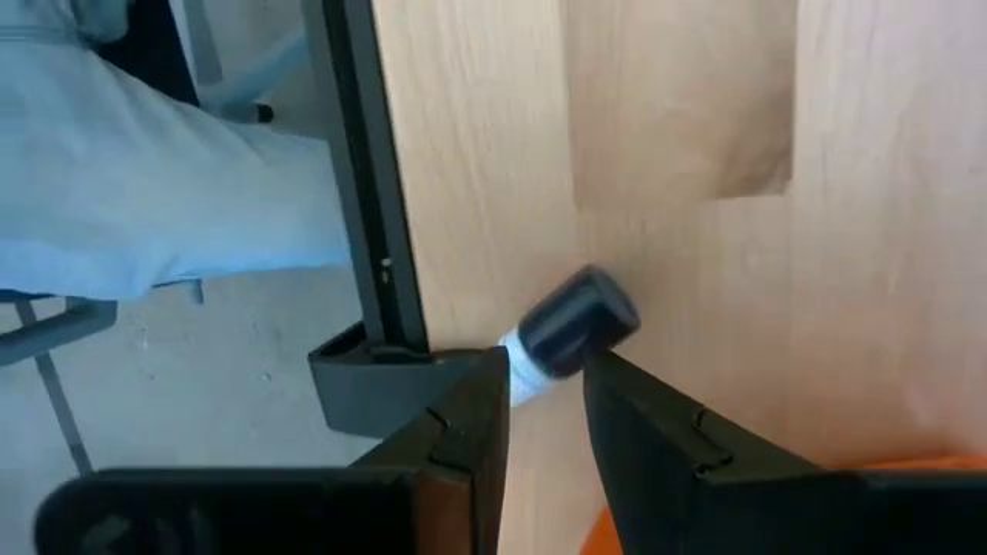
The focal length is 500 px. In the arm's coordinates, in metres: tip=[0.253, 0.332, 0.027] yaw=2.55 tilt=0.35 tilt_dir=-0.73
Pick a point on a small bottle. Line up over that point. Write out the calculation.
Small bottle: pixel (583, 318)
Where the gripper would land: (546, 358)
Error right in the image ≈ 0.008 m
Error up in the image ≈ 0.010 m
Image right, in the arm's axes = (cos(yaw), sin(yaw)) = (cos(2.55), sin(2.55)) = (-0.830, 0.558)
Image up, in the arm's axes = (-sin(yaw), cos(yaw)) = (-0.558, -0.830)
Move = error right · image right + error up · image up = 0.008 · (-0.830, 0.558) + 0.010 · (-0.558, -0.830) = (-0.012, -0.004) m
Goal = tip + move = (0.253, 0.332) + (-0.012, -0.004) = (0.241, 0.328) m
Distance to move = √((-0.012)² + (-0.004)²) = 0.013 m
Already lined up (within 0.02 m)? 0.013 < 0.02, so yes
